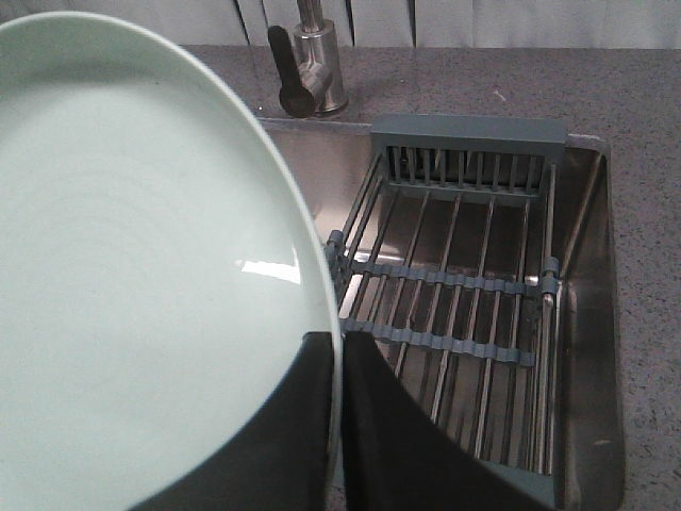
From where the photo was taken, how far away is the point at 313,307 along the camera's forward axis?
0.492 ft

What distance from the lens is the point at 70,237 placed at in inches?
6.86

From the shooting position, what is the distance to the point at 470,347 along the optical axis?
0.449 metres

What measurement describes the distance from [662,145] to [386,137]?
0.823ft

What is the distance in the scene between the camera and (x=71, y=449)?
162 mm

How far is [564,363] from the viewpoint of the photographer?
40.2 cm

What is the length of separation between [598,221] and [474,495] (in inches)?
17.23

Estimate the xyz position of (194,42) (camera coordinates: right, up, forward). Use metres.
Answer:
(-0.218, 0.296, 0.795)

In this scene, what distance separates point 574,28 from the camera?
61.4 centimetres

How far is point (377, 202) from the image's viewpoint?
585 millimetres

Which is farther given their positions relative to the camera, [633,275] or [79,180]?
[633,275]

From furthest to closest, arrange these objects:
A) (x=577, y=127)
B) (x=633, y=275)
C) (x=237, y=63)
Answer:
(x=237, y=63), (x=577, y=127), (x=633, y=275)

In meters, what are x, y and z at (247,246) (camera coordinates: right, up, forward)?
(-0.028, -0.002, 0.161)

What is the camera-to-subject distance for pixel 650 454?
297mm

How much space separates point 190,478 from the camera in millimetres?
64

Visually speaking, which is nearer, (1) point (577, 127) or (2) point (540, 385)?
(2) point (540, 385)

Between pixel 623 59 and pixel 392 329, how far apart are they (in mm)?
388

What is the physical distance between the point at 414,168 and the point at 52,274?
0.449 meters

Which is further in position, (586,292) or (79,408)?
(586,292)

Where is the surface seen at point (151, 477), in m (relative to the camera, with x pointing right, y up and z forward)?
(-0.055, -0.070, 0.156)

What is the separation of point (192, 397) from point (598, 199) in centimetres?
41.7

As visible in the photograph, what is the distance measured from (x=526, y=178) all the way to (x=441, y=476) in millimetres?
514

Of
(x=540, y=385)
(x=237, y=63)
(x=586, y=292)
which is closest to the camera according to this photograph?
(x=540, y=385)
